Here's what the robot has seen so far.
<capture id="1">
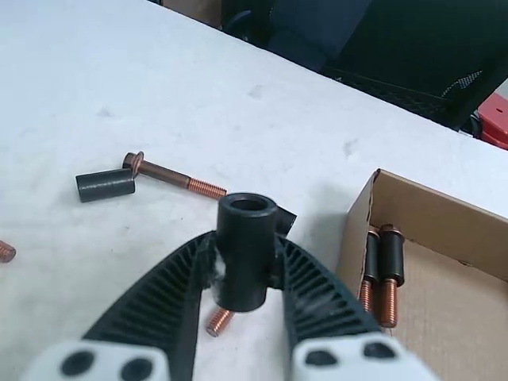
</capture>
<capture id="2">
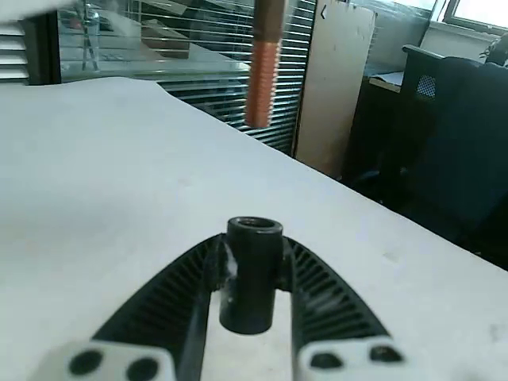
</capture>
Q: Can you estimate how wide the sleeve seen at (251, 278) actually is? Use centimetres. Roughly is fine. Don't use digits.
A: two centimetres
